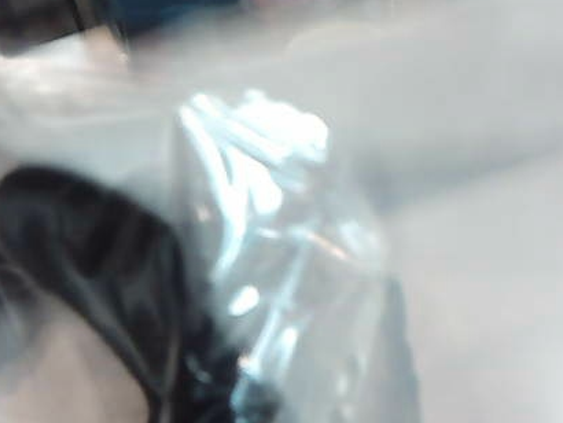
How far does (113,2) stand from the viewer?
0.616m

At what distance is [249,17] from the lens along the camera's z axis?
1.885 ft

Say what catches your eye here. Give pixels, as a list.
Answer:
- wrapped mask [268,287]

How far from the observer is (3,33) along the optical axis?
2378 millimetres

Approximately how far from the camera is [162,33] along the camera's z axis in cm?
56.5

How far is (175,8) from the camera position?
1.859 feet

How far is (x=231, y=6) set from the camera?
0.565m
